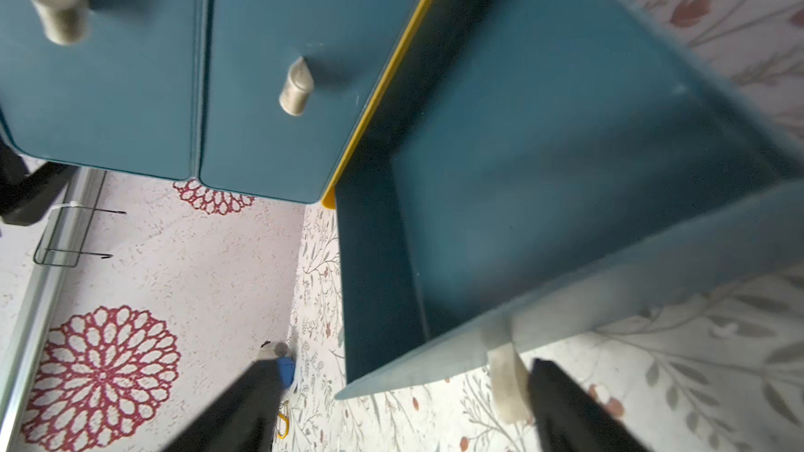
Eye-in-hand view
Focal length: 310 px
With zero at the image's left edge, would a horizontal ruler reading at the drawer handle at x=298, y=88 exceed one at the pale tab handle at x=509, y=375? No
False or true: from the camera, it is false that the drawer handle at x=298, y=88 is right of the pale tab handle at x=509, y=375? True
